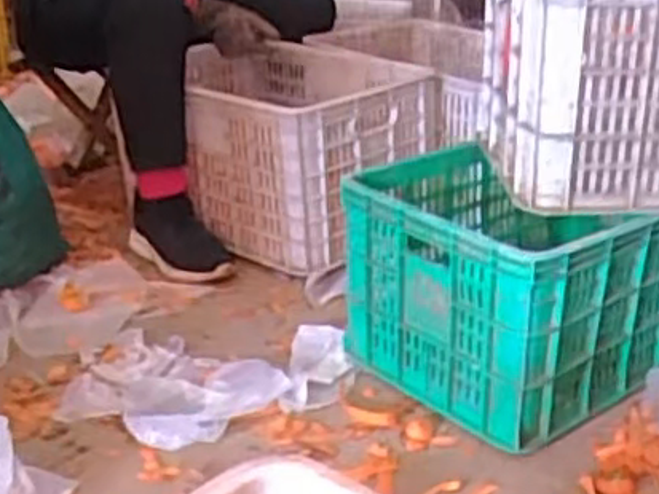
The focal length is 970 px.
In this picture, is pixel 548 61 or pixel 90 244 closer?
pixel 548 61

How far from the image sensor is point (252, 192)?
158.6 centimetres

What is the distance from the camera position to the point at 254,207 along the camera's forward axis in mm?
1593

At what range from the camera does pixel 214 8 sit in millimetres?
1727

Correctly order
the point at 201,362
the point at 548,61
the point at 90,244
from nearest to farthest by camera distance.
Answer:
the point at 548,61
the point at 201,362
the point at 90,244

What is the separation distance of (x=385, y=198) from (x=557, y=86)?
0.26m

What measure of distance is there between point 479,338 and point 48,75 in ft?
3.69

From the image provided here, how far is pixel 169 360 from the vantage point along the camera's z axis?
52.55 inches

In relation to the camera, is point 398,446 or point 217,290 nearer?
point 398,446

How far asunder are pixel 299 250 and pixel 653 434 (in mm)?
646

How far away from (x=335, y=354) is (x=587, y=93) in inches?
19.52

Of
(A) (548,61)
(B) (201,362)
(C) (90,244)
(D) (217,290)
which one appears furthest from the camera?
(C) (90,244)

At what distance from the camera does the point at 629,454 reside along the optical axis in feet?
3.59

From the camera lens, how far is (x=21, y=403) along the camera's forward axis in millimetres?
1262

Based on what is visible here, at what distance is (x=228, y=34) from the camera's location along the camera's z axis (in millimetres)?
1759

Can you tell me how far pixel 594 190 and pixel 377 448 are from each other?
15.71 inches

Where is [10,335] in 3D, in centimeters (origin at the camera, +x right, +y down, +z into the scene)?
(-43.6, 12.3, 142.8)

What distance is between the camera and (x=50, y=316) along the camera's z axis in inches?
57.65

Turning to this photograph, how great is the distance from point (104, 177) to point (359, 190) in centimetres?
92.6

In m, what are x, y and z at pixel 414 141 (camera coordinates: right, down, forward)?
(0.145, -0.180, 1.650)

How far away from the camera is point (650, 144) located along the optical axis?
110.9 centimetres

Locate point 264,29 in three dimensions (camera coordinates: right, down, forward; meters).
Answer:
(-0.110, -0.382, 1.751)

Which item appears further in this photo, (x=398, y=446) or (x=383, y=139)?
(x=383, y=139)
